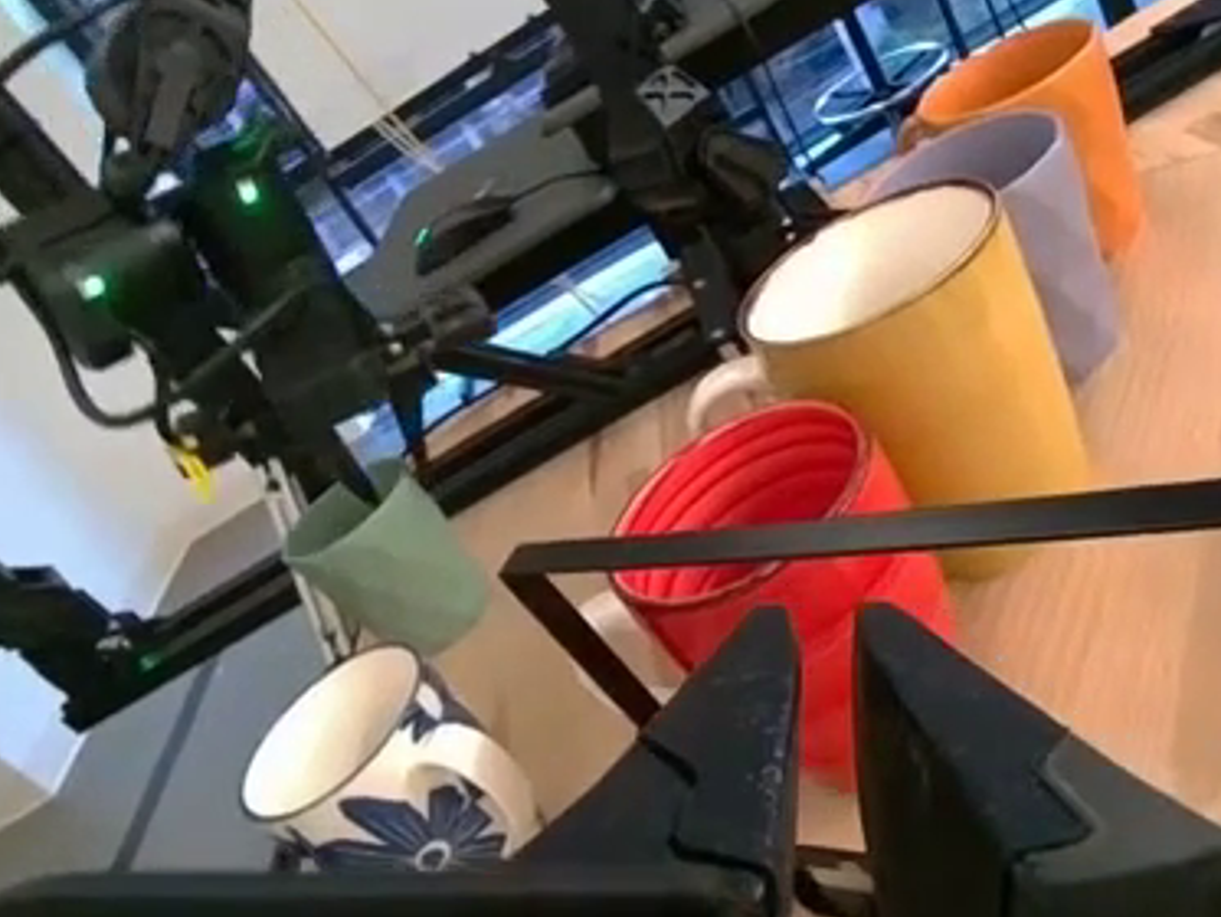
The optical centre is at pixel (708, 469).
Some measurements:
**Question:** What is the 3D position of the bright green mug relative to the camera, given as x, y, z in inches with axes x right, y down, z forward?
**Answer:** (-7.6, 2.1, 23.5)

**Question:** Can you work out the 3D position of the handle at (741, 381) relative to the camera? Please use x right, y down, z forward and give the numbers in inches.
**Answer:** (0.2, -1.1, 14.4)

